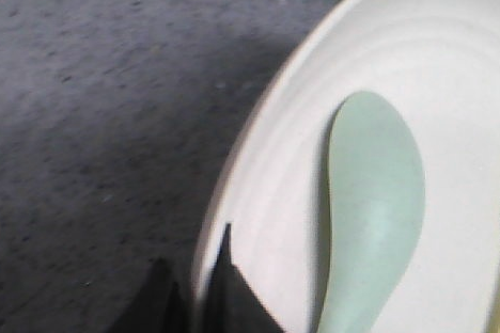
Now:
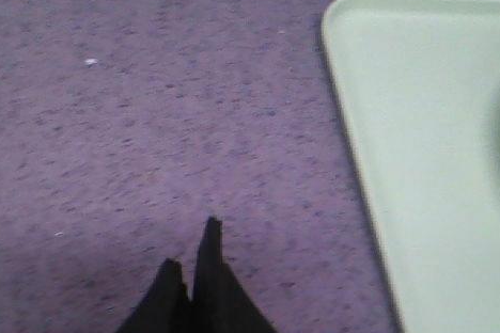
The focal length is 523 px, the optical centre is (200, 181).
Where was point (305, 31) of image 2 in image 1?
out of view
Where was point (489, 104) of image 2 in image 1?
hidden
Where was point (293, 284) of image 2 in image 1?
hidden
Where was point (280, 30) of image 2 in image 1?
out of view
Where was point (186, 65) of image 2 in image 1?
out of view
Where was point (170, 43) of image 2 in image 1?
out of view
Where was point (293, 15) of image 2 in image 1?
out of view
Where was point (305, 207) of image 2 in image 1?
hidden
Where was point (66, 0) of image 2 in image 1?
out of view
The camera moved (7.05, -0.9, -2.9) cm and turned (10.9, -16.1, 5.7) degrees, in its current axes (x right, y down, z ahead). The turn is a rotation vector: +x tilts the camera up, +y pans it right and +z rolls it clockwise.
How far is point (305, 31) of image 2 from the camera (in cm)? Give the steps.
Match in image 1: out of view, so can't triangulate
Depth: about 35.8 cm
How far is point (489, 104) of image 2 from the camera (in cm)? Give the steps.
Match in image 1: hidden, so can't triangulate
Depth: about 35.1 cm
